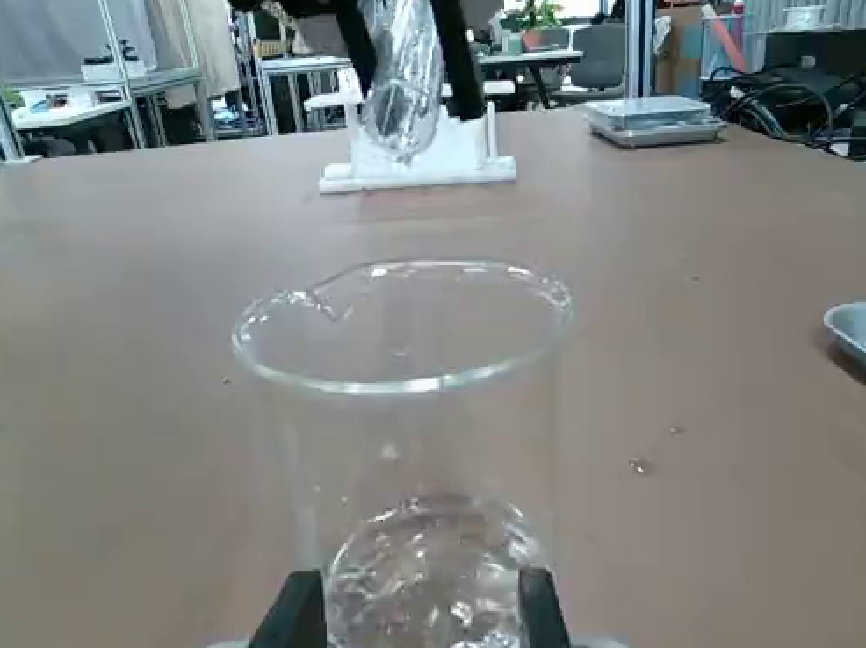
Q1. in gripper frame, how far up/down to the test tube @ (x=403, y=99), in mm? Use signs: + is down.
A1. -148

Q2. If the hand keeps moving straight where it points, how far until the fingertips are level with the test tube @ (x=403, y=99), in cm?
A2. 15.5

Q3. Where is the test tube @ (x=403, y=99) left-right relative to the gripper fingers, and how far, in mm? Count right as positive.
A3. -18

